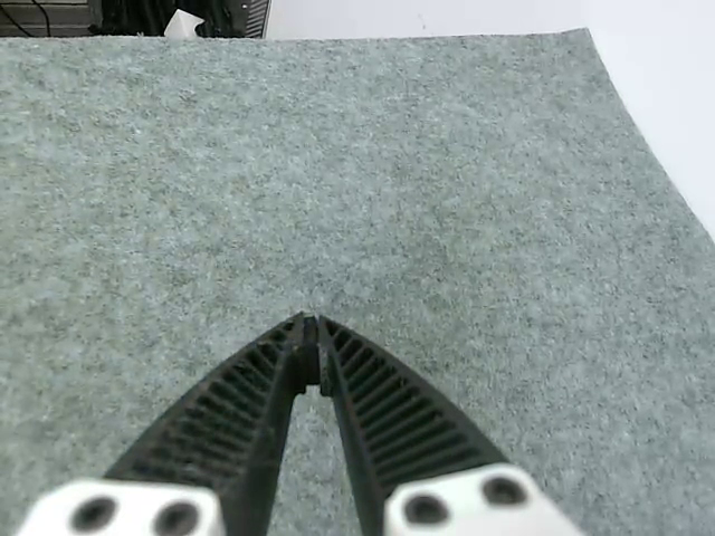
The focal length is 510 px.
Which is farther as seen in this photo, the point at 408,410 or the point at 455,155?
the point at 455,155

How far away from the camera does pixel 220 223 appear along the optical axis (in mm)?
219

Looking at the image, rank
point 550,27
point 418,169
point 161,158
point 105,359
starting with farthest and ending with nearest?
point 550,27
point 418,169
point 161,158
point 105,359

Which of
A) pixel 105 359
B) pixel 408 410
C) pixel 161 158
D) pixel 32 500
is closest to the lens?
pixel 408 410

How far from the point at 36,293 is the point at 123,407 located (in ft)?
0.18

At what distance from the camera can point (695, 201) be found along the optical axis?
29.8 centimetres

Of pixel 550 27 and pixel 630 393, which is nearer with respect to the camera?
pixel 630 393

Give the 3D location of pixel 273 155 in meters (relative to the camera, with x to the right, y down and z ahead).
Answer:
(-0.038, -0.050, 0.243)

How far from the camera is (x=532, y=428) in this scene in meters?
0.21

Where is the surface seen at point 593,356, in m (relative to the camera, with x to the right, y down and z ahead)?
(0.112, 0.045, 0.237)

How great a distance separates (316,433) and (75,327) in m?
0.10

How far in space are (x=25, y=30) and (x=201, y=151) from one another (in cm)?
120.4

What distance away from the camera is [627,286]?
0.26m

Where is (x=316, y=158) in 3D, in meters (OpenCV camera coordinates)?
(-0.017, -0.051, 0.249)

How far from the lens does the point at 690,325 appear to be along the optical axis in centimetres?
26.0

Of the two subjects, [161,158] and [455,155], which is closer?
[161,158]

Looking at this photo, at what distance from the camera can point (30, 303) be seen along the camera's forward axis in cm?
18.4

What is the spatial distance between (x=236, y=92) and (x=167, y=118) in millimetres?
38

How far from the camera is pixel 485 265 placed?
246mm

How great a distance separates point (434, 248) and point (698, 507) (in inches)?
6.25

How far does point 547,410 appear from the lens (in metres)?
0.22

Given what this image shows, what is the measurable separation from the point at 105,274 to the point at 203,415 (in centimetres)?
12.5

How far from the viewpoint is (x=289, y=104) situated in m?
0.26
